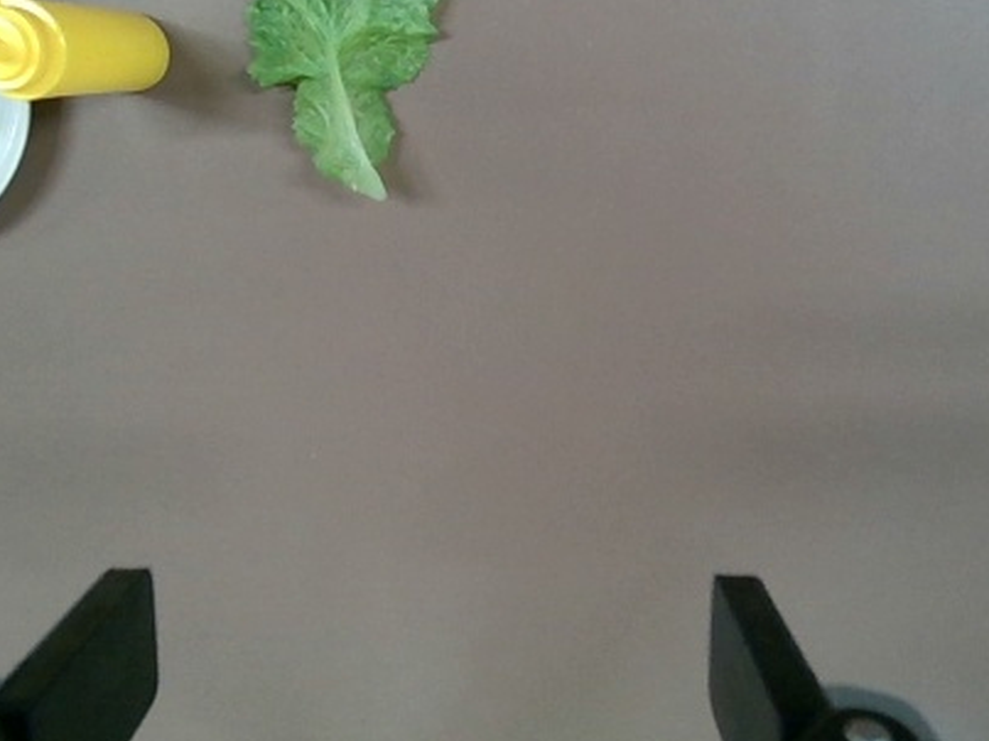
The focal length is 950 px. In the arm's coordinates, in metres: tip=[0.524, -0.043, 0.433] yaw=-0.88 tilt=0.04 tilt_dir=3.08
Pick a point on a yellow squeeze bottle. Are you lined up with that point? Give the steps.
Yellow squeeze bottle: pixel (33, 50)
Spot straight below the gripper: (502, 244)
Error right in the picture ≈ -0.211 m
Error up in the picture ≈ 0.112 m
Picture right, in the arm's axes = (cos(yaw), sin(yaw)) = (cos(-0.88), sin(-0.88)) = (0.637, -0.771)
Picture up, in the arm's axes = (-sin(yaw), cos(yaw)) = (0.771, 0.637)
Move = error right × picture right + error up × picture up = -0.211 × (0.637, -0.771) + 0.112 × (0.771, 0.637) = (-0.048, 0.234) m
New position = tip + move = (0.524, -0.043) + (-0.048, 0.234) = (0.476, 0.191) m
Distance to move = √((-0.048)² + 0.234²) = 0.239 m
Lined up (within 0.02 m)? 0.239 ≥ 0.02, so no
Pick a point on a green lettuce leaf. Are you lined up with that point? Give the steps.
Green lettuce leaf: pixel (342, 28)
Spot straight below the gripper: (502, 244)
Error right in the picture ≈ -0.092 m
Error up in the picture ≈ 0.130 m
Picture right, in the arm's axes = (cos(yaw), sin(yaw)) = (cos(-0.88), sin(-0.88)) = (0.637, -0.771)
Picture up, in the arm's axes = (-sin(yaw), cos(yaw)) = (0.771, 0.637)
Move = error right × picture right + error up × picture up = -0.092 × (0.637, -0.771) + 0.130 × (0.771, 0.637) = (0.042, 0.154) m
New position = tip + move = (0.524, -0.043) + (0.042, 0.154) = (0.566, 0.111) m
Distance to move = √(0.042² + 0.154²) = 0.160 m
Lined up (within 0.02 m)? 0.160 ≥ 0.02, so no
